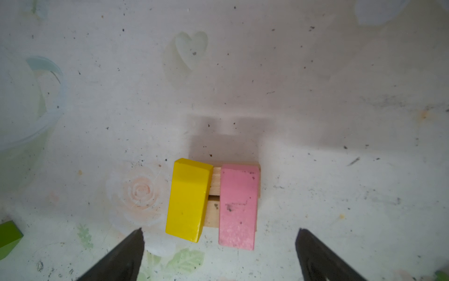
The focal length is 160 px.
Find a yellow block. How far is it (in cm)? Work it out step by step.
Position in the image: (192, 173)
Edges: (181, 237), (194, 161)
Apparent size = sqrt((194 - 181)^2 + (237 - 161)^2) = 77 px
Actual size ≈ 6.4 cm
Depth = focal length * actual size / apparent size = 160 * 6.4 / 77 = 13.3 cm
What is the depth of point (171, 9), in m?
0.153
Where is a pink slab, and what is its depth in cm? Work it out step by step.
Position in the image: (239, 182)
Edges: (234, 247), (241, 165)
Apparent size = sqrt((241 - 234)^2 + (247 - 165)^2) = 82 px
Actual size ≈ 6.3 cm
Depth = focal length * actual size / apparent size = 160 * 6.3 / 82 = 12.3 cm
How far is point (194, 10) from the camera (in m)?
0.149
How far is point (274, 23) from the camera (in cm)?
13.9
